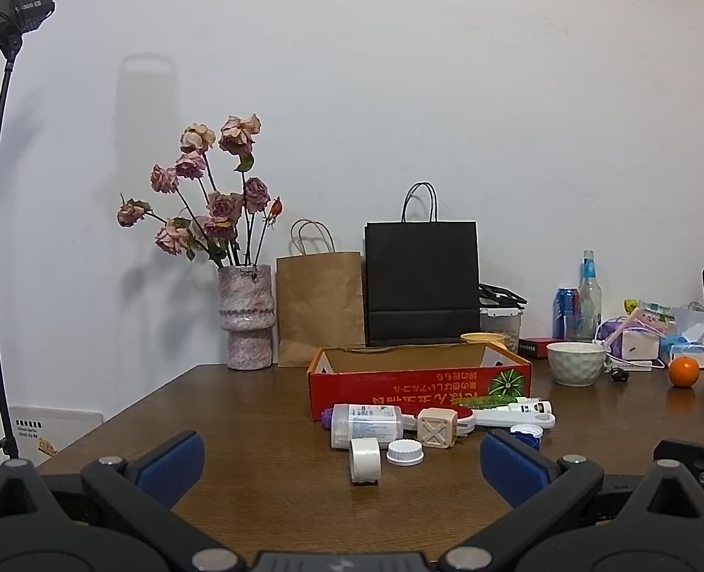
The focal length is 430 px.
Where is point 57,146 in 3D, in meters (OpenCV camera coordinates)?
(-0.910, -0.461, 1.081)

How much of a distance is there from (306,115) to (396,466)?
92.0 centimetres

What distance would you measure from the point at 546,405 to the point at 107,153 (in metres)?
1.249

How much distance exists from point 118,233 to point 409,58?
934mm

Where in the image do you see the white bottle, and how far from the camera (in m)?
(366,425), 0.479 m

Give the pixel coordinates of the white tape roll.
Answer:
(365,460)

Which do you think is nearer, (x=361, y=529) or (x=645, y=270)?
(x=361, y=529)

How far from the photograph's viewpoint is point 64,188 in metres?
1.084

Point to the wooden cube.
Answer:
(437, 428)

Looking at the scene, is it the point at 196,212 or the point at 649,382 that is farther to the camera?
the point at 196,212

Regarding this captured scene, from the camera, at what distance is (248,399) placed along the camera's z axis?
0.727 meters

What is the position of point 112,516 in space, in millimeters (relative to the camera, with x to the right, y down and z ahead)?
(-48, 45, 68)

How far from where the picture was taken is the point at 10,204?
108.5cm

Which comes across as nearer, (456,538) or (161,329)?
(456,538)

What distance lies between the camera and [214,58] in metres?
1.074

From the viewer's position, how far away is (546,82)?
106.7cm

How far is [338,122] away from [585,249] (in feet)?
2.447

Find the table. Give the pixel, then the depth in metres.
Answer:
(241, 405), 0.696 metres

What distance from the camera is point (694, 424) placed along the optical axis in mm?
446

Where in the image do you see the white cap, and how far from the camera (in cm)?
(405, 453), 44.4 cm

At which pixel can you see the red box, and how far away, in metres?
(419,384), 0.597 metres

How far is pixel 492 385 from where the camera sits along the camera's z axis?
0.600m

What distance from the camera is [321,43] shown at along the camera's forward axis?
3.515 feet
